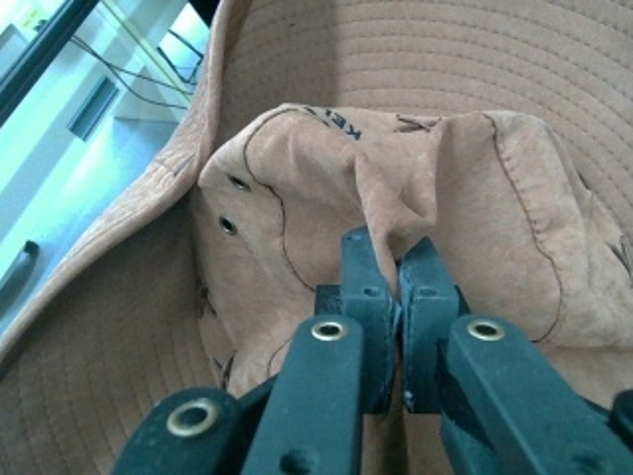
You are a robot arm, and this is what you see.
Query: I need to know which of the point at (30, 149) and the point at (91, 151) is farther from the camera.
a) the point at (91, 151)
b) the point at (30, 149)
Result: a
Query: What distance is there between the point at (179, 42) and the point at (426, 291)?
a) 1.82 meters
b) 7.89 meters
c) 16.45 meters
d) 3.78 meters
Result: a
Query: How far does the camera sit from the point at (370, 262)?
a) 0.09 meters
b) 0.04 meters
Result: a
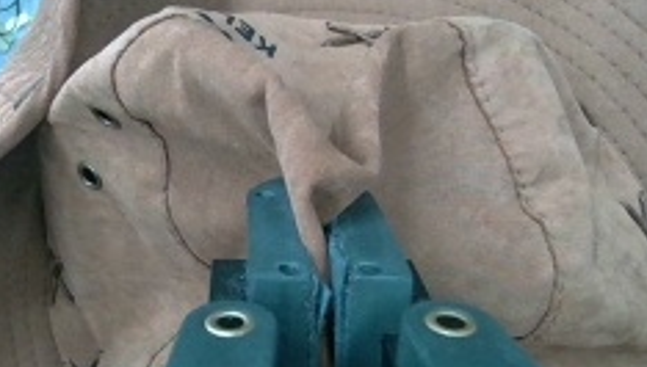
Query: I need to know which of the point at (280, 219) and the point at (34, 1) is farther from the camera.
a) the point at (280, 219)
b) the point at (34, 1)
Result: b
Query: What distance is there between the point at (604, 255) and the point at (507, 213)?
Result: 0.02 meters
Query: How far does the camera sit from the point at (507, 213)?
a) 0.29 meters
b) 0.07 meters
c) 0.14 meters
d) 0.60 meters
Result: c
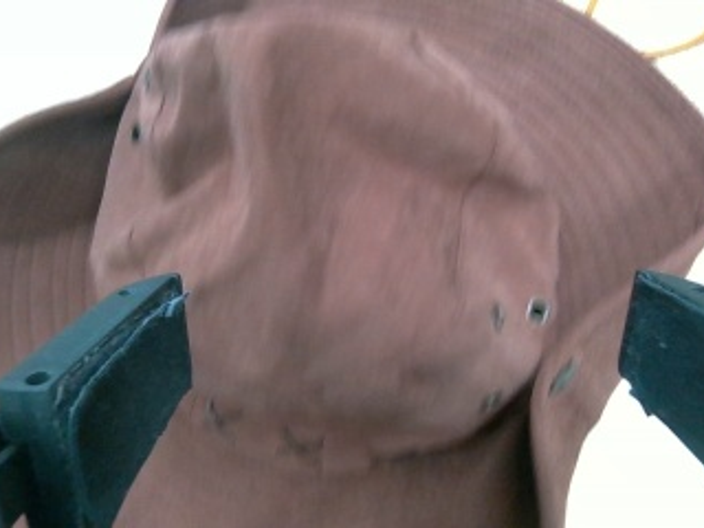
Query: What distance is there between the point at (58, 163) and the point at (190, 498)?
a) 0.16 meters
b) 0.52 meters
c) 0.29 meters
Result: a
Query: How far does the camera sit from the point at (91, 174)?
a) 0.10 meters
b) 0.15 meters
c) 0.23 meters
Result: c
